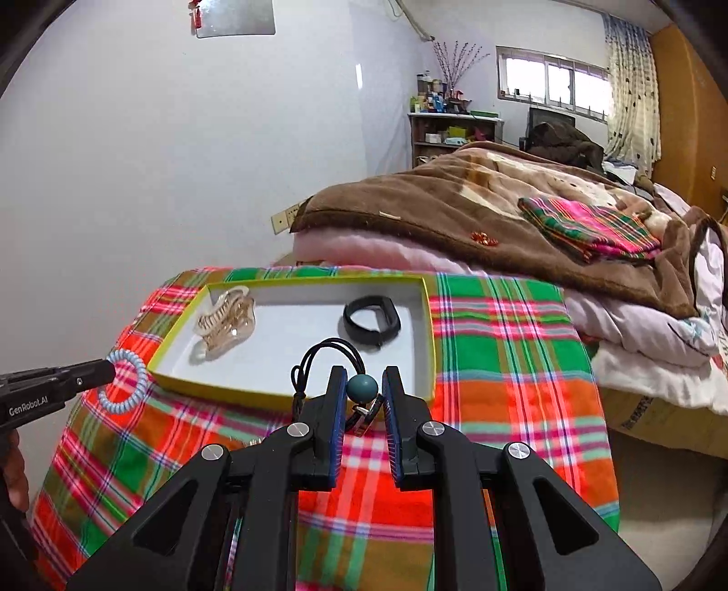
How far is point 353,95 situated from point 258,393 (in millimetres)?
1690

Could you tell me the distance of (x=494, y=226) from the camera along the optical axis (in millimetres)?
519

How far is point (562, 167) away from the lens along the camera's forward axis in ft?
3.643

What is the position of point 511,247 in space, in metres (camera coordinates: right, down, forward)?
(0.278, -0.107, 0.458)

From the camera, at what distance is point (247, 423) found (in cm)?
20.9

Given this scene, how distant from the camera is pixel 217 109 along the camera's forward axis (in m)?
0.739

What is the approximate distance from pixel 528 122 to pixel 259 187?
7.120 ft

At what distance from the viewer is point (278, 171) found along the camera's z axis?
1.101m

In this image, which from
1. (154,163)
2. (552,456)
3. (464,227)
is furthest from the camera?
(154,163)

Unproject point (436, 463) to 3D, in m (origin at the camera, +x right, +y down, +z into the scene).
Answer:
(0.021, 0.044, 0.067)

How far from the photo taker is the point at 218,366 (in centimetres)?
26.0

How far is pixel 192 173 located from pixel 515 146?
234.5cm

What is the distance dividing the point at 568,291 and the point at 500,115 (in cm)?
229.0

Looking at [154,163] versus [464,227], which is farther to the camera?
[154,163]

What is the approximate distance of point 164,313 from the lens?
1.118 ft

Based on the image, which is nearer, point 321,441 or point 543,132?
point 321,441

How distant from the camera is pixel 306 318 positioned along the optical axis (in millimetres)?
308

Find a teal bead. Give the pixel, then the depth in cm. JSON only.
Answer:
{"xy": [363, 387], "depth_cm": 11.0}
